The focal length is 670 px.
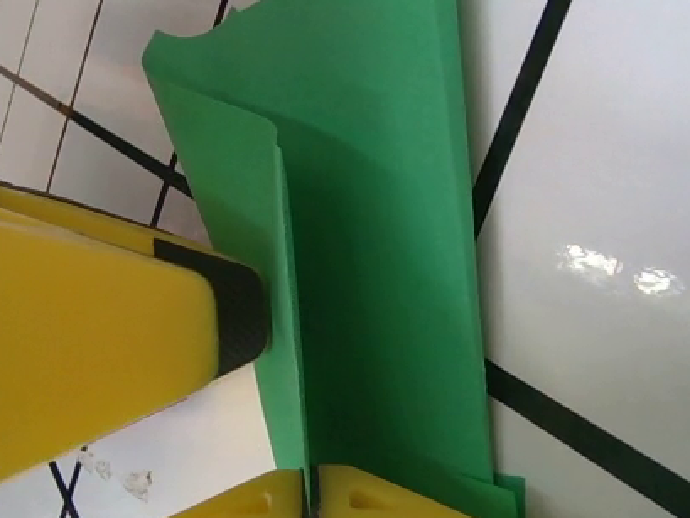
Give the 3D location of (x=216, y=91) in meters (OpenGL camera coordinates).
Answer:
(-0.030, 0.039, -0.153)

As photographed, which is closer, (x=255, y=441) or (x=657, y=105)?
(x=657, y=105)

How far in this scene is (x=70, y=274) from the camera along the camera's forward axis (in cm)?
7.7

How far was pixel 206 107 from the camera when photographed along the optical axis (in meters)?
0.152

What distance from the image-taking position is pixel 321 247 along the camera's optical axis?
11.6 centimetres

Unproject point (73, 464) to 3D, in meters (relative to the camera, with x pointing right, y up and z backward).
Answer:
(-0.080, -0.061, -0.190)

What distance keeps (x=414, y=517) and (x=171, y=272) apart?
0.042 metres

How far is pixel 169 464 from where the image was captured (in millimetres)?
150

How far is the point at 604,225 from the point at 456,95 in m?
0.030

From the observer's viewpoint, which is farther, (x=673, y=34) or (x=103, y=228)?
(x=103, y=228)

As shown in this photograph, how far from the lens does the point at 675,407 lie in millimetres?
73

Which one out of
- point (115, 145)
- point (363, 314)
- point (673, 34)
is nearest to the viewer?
point (673, 34)

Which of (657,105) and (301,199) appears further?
(301,199)

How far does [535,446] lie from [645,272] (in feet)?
0.082

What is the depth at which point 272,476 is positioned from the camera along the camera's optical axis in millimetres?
85

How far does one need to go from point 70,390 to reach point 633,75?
0.078 m

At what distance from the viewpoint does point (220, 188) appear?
0.143 meters

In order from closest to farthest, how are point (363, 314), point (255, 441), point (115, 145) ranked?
1. point (363, 314)
2. point (255, 441)
3. point (115, 145)

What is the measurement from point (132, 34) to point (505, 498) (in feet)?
0.611

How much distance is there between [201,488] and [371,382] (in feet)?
0.188

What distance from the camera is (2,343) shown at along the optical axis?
7.2cm

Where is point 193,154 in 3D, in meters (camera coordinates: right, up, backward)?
(-0.036, 0.024, -0.154)

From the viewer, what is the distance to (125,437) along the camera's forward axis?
168 millimetres
